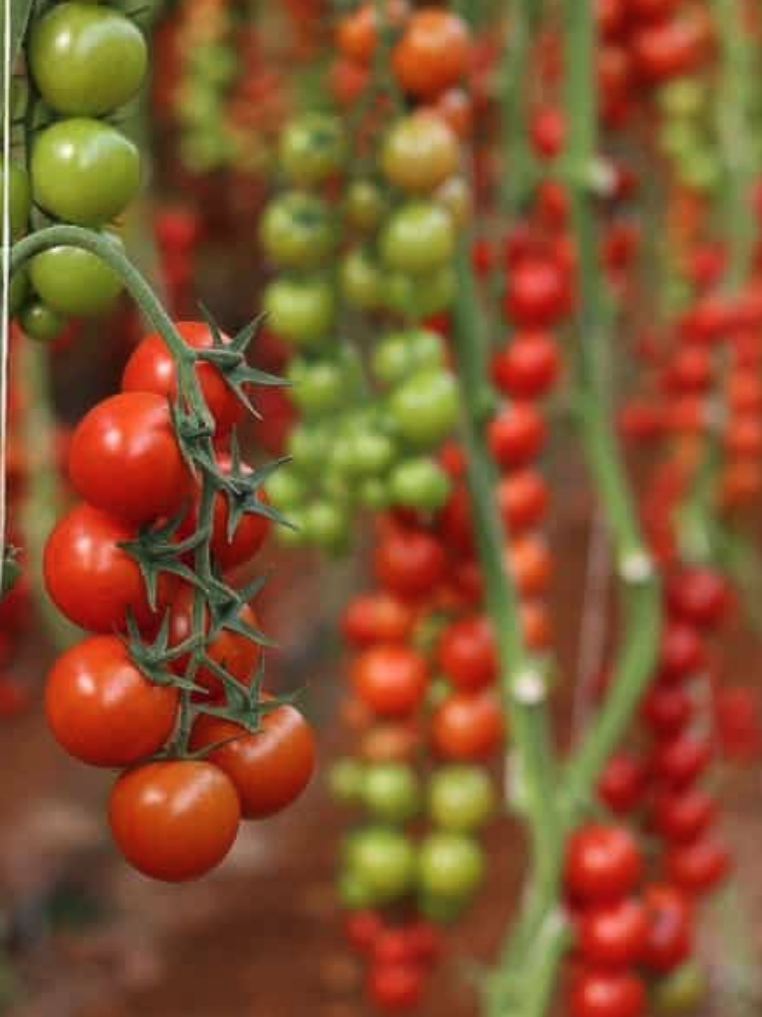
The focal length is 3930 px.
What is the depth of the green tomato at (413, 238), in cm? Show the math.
Endpoints: (380, 238), (455, 238)
Real size ≈ 2.3 cm
Size in pixels = 455 − 380 = 75 px
Distance from the camera = focal length × real size ÷ size in pixels = 3930 × 2.3 ÷ 75 = 120.5 cm
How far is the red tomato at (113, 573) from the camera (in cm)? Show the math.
Endpoints: (42, 577), (174, 578)
Real size ≈ 3.1 cm
Size in pixels = √((174 − 42)² + (578 − 577)²) = 132 px
Distance from the camera = focal length × real size ÷ size in pixels = 3930 × 3.1 ÷ 132 = 92.3 cm
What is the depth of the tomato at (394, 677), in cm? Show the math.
Endpoints: (350, 681), (428, 681)
Real size ≈ 2.7 cm
Size in pixels = 428 − 350 = 78 px
Distance from the camera = focal length × real size ÷ size in pixels = 3930 × 2.7 ÷ 78 = 136.0 cm
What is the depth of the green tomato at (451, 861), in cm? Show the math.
Endpoints: (451, 832), (451, 899)
Real size ≈ 2.3 cm
Size in pixels = 899 − 832 = 67 px
Distance from the camera = focal length × real size ÷ size in pixels = 3930 × 2.3 ÷ 67 = 134.9 cm
